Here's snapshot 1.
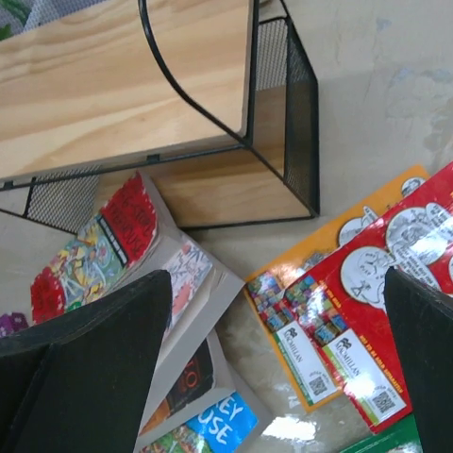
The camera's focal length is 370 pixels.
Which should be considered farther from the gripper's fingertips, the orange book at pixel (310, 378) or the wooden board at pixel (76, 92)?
the wooden board
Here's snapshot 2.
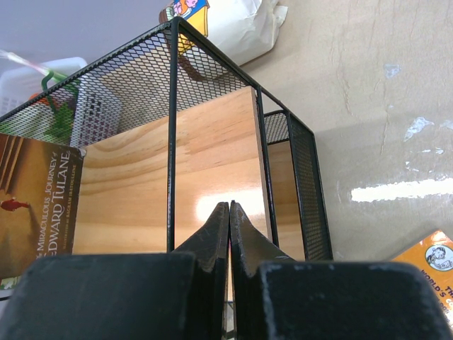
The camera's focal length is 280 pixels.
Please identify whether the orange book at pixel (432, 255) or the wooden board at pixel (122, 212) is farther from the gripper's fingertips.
the orange book
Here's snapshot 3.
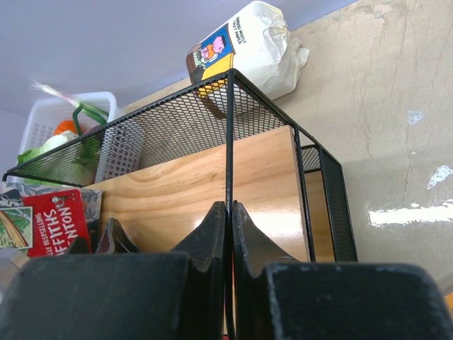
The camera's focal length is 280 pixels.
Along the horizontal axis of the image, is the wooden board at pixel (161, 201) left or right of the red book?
right
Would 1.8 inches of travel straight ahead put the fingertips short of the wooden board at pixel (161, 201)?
yes
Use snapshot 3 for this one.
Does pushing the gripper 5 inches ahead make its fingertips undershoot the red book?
no
